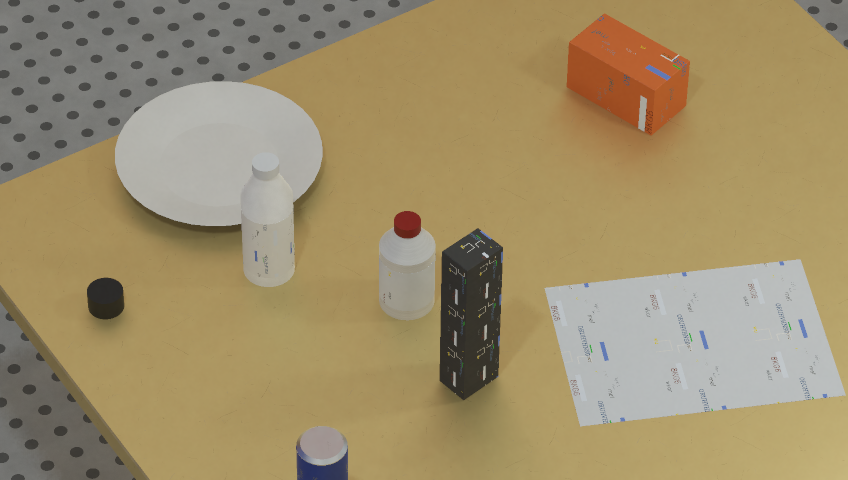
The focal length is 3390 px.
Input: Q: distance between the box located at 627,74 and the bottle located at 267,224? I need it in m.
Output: 0.50
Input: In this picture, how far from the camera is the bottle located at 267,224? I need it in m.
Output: 3.75
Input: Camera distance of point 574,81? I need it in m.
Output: 4.04
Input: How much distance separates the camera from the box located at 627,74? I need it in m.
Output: 3.97
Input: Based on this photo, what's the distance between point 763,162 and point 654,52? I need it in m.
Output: 0.18
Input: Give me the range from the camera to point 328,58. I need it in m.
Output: 4.09
